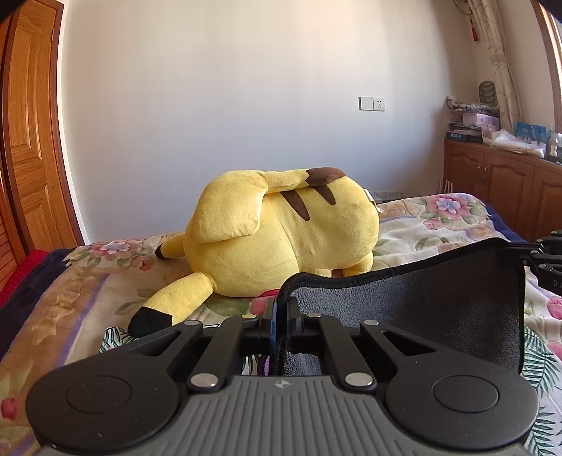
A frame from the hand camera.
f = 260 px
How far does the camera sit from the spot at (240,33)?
~41.7 inches
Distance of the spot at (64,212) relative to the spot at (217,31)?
~53.4 inches
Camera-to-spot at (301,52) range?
~45.4 inches
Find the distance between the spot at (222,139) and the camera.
~51.5 inches
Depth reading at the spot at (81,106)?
~41.1 inches
